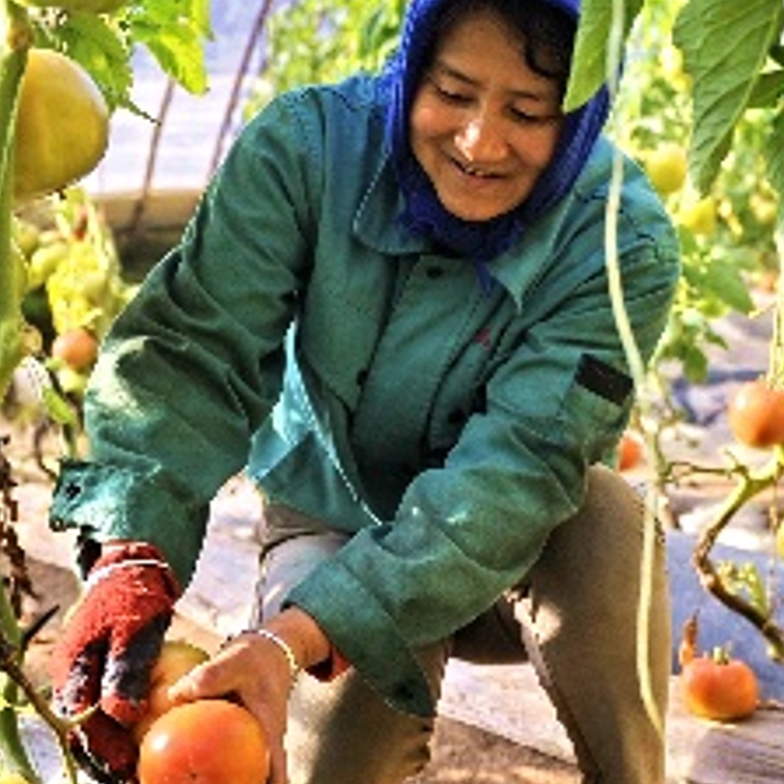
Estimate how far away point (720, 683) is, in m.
2.576
